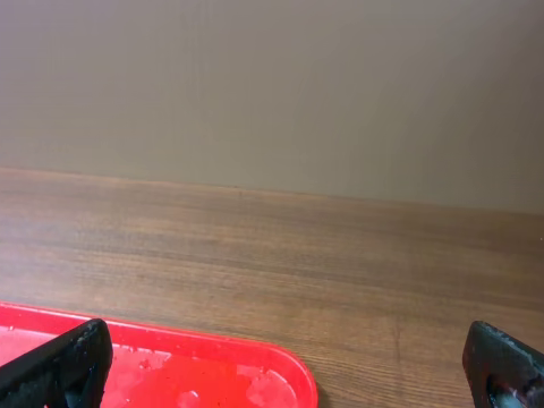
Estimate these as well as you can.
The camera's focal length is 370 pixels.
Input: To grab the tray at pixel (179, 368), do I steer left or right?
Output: left
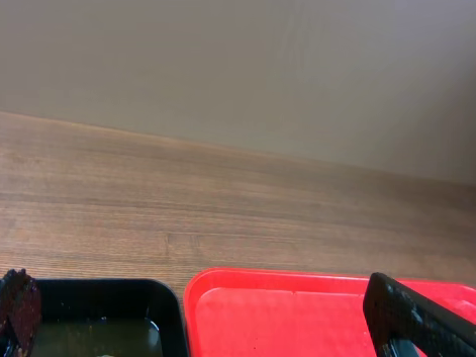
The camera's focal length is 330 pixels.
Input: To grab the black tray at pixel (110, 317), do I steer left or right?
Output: left
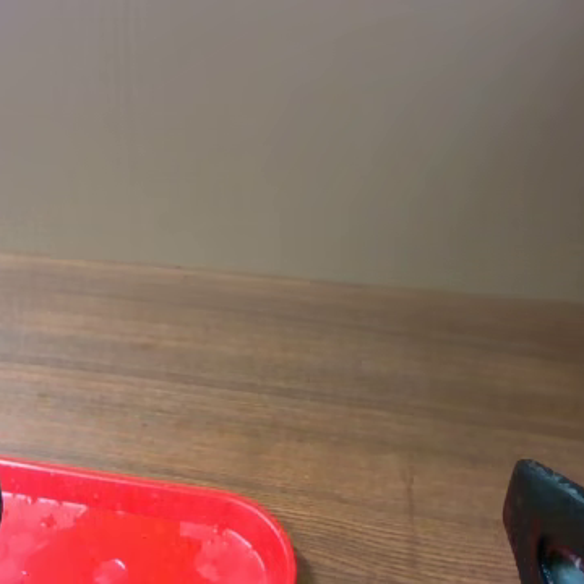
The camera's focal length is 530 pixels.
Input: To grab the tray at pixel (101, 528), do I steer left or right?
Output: left
